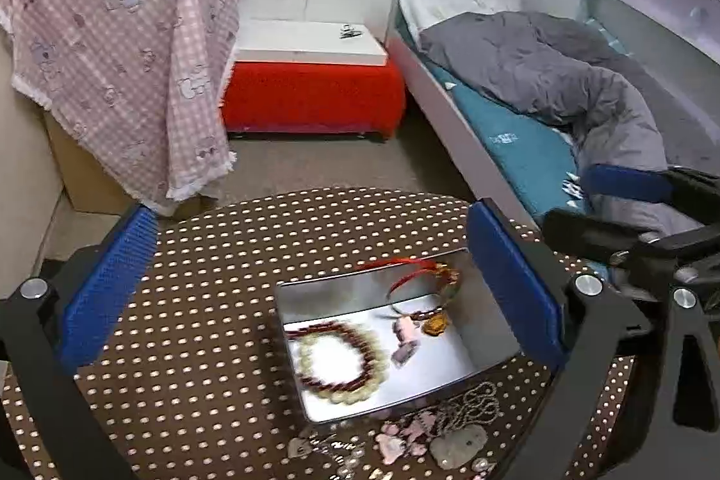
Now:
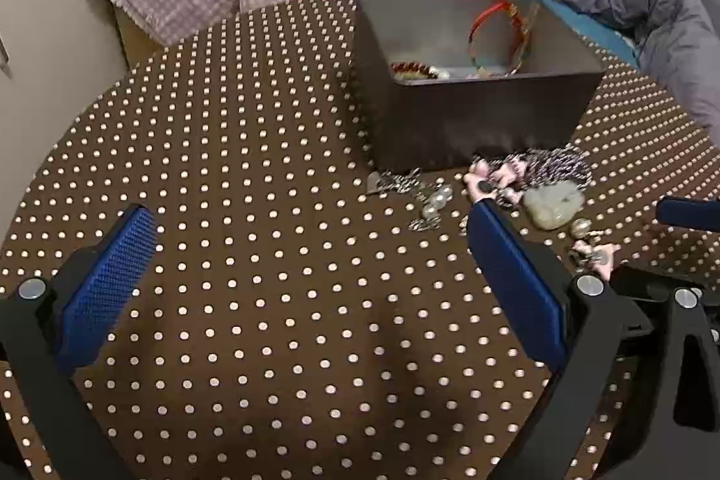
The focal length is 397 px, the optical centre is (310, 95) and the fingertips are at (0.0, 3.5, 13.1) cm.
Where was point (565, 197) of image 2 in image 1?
[469, 440]
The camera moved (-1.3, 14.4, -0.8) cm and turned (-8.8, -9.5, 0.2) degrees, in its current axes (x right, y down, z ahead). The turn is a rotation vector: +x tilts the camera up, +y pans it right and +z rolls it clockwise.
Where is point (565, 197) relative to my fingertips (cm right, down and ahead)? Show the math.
Match in image 1: (469, 440)
Lens distortion: too large to triangulate
Depth ~ 19.2 cm
Right of the camera ~ 15.0 cm
Down from the camera ~ 6.0 cm
From the fingertips = (right, down, depth) - fingertips = (15.0, 6.0, 19.2) - (0.0, 3.5, 13.1) = (15.0, 2.5, 6.1) cm
Is that point where the fingertips would close? no
